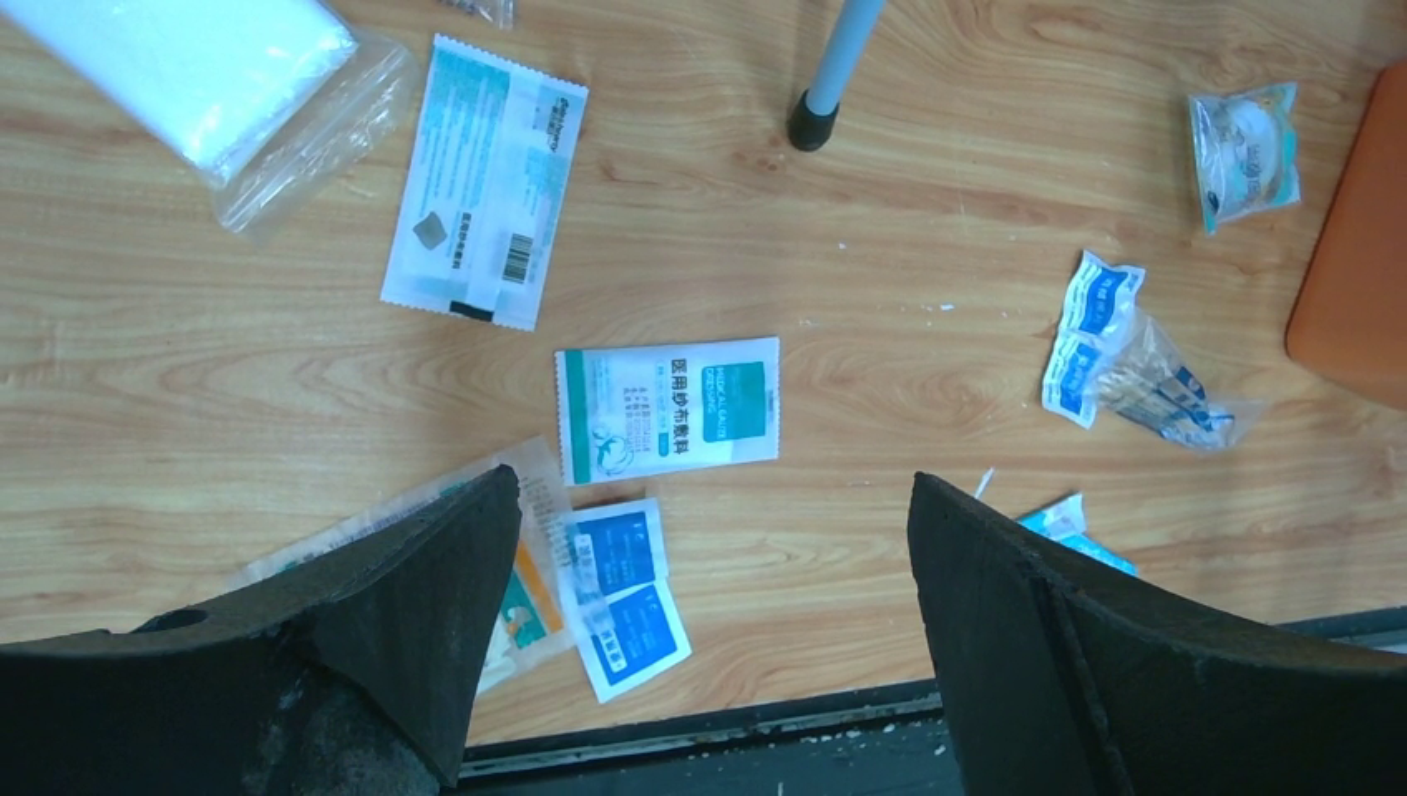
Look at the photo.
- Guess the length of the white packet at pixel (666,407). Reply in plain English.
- A ruler laid along the white packet at pixel (666,407) would read about 10.3 centimetres.
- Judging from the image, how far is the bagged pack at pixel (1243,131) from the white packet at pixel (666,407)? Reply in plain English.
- The white packet at pixel (666,407) lies at a distance from the bagged pack at pixel (1243,131) of about 37.1 centimetres.
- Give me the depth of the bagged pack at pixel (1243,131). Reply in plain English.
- The distance from the camera to the bagged pack at pixel (1243,131) is 40.7 centimetres.
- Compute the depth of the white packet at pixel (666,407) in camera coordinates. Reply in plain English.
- Measured from the camera, the white packet at pixel (666,407) is 32.4 centimetres away.
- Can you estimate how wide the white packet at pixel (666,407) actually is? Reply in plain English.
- A grasp on the white packet at pixel (666,407) requires a jaw opening of about 5.7 centimetres.
